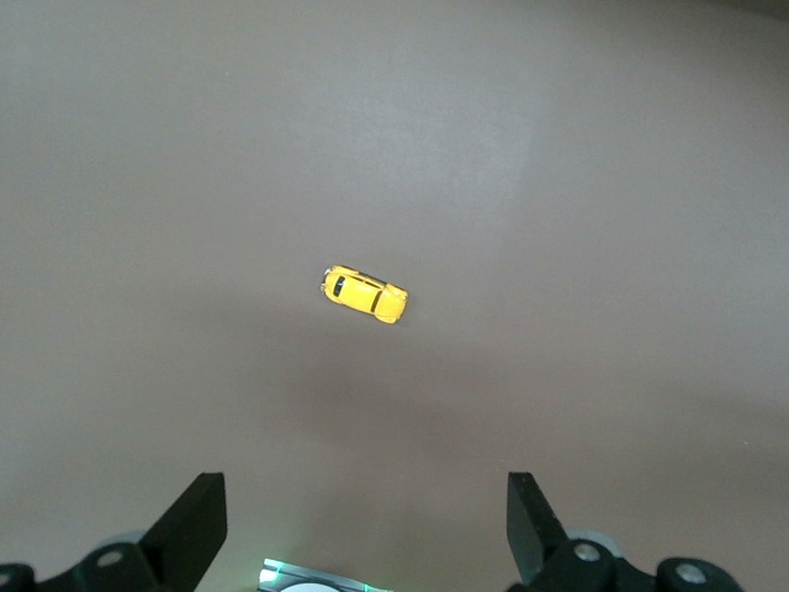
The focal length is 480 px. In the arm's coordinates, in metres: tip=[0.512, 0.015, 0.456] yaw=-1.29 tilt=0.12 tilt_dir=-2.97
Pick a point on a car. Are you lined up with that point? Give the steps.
Car: at (347, 286)
Going straight down, the gripper lands at: (394, 276)
Gap right in the image ~ -0.059 m
Gap up in the image ~ -0.006 m
Image right, in the arm's axes = (cos(yaw), sin(yaw)) = (cos(-1.29), sin(-1.29)) = (0.277, -0.961)
Image up, in the arm's axes = (-sin(yaw), cos(yaw)) = (0.961, 0.277)
Move = gap right * image right + gap up * image up = -0.059 * (0.277, -0.961) + (-0.006) * (0.961, 0.277) = (-0.022, 0.055) m
Target = tip + move = (0.512, 0.015) + (-0.022, 0.055) = (0.490, 0.070) m
Distance to move = sqrt((-0.022)**2 + 0.055**2) = 0.059 m
Lined up (within 0.02 m)? 0.059 >= 0.02, so no
